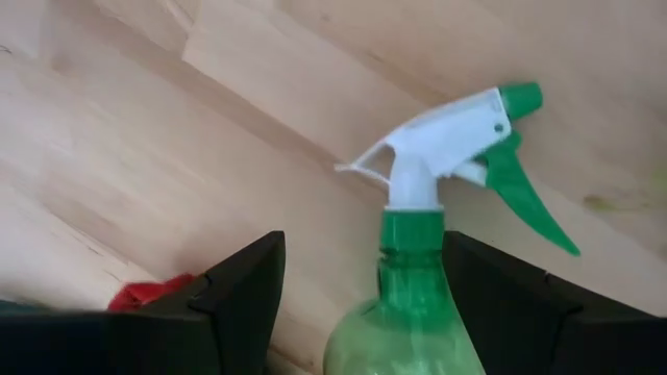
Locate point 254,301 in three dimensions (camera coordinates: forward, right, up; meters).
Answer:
(0.078, -0.019, -0.026)

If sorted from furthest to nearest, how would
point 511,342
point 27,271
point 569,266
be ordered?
point 27,271 > point 569,266 > point 511,342

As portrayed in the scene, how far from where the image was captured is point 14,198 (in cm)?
23.0

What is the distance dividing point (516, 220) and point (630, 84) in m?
0.07

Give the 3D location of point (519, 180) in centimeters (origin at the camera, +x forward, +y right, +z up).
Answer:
(14.5, 7.9, 0.4)

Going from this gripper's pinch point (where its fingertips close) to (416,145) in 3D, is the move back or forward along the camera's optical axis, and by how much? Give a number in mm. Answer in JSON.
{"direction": "forward", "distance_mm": 42}

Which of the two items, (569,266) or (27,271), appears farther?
(27,271)

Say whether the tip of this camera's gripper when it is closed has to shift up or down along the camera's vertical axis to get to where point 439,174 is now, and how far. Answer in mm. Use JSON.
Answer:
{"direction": "up", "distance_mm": 26}

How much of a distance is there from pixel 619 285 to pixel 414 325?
0.389ft

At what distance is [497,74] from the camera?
0.499 feet

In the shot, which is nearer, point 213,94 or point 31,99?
point 213,94

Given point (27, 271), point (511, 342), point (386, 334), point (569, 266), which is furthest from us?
point (27, 271)

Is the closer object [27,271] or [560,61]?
[560,61]

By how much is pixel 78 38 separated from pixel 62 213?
0.382 ft

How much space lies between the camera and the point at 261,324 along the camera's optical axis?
82mm

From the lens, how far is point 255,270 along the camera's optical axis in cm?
7.8

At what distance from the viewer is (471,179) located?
0.15m

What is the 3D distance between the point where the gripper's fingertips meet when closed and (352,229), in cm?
8.0

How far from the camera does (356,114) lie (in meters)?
0.17

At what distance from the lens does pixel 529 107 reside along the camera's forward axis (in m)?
0.14

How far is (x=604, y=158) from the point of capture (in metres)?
0.15

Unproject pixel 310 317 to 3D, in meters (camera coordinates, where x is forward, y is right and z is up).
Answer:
(0.214, -0.017, -0.081)

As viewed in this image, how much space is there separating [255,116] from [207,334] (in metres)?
0.14

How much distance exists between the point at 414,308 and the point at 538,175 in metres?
0.09

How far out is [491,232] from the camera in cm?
17.5

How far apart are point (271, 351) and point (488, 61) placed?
217 millimetres

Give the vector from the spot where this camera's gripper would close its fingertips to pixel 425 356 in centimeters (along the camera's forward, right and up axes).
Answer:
(2.5, 2.6, -4.8)
